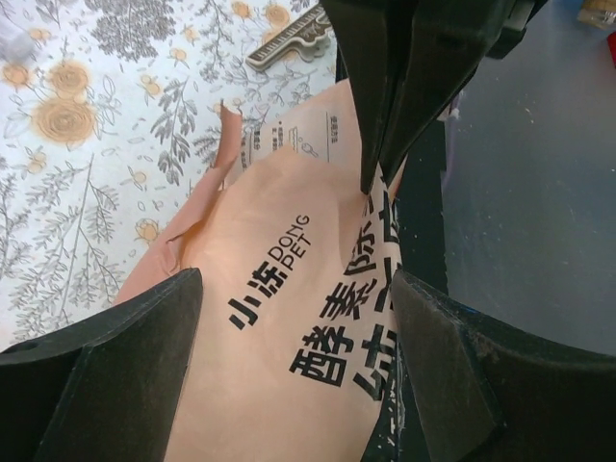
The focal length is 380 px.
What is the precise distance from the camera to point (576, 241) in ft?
1.428

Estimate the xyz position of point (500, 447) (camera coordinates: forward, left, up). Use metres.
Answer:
(0.072, -0.039, -0.041)

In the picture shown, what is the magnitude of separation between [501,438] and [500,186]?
1.358 feet

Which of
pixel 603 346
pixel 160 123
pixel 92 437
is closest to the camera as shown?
pixel 92 437

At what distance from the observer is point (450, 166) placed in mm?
413

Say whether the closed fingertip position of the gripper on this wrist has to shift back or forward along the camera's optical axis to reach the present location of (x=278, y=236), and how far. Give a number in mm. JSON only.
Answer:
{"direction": "forward", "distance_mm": 29}

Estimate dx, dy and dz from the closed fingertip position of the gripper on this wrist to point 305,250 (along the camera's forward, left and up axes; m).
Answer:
(0.028, -0.004, 0.010)

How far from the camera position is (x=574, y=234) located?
1.438ft

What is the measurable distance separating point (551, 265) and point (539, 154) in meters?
0.143

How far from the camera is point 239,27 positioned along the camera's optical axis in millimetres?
389

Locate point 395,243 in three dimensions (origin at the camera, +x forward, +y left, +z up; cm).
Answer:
(16.3, -4.1, -0.4)

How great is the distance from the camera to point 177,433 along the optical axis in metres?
0.129

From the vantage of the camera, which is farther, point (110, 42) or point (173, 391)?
point (110, 42)

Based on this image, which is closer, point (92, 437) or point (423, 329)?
point (92, 437)

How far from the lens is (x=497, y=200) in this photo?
417 millimetres

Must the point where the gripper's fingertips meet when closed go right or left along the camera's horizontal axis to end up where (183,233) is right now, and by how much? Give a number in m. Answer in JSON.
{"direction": "left", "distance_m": 0.051}

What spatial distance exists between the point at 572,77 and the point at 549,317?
364mm

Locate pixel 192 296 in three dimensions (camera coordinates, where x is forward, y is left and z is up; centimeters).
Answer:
(13.8, 3.9, -2.3)

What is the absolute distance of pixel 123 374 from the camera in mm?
86

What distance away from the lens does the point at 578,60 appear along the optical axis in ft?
1.797

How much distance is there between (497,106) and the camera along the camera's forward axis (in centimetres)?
46.6

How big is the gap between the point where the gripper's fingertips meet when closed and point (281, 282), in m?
0.018

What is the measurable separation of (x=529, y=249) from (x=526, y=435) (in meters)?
0.407

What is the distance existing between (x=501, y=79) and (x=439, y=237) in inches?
10.21

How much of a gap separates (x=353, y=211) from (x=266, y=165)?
0.054 m

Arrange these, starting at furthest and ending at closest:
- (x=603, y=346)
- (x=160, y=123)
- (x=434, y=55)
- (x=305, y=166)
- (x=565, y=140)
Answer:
(x=565, y=140) → (x=603, y=346) → (x=160, y=123) → (x=305, y=166) → (x=434, y=55)

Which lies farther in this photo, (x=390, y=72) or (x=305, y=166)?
(x=305, y=166)
